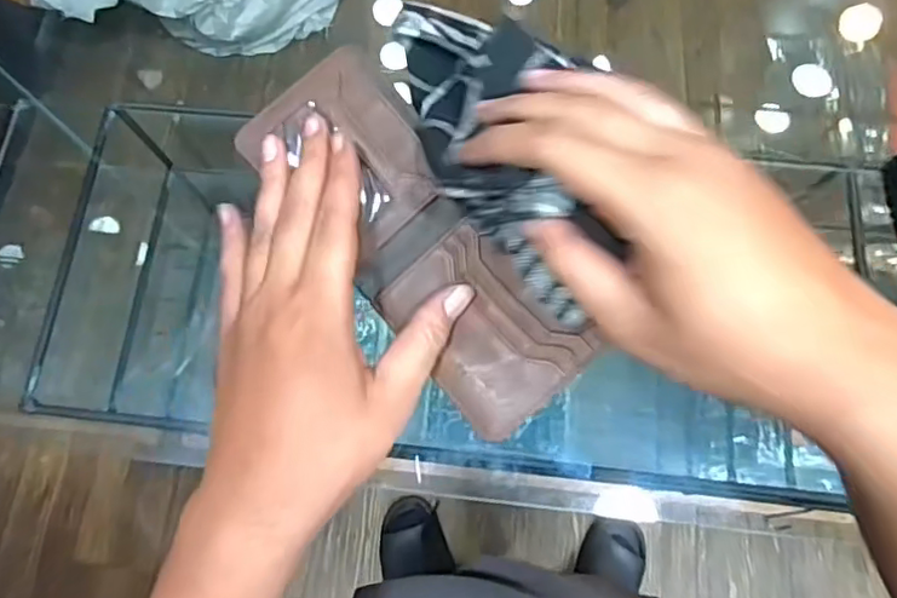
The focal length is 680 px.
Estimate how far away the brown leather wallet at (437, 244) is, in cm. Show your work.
Edges: (288, 87), (552, 402)
Physical size ~ 22.2 cm
Apparent size = sqrt((552 - 288)**2 + (402 - 87)**2) = 411 px
Depth = focal length * physical size / apparent size = 680 * 22.2 / 411 = 36.7 cm
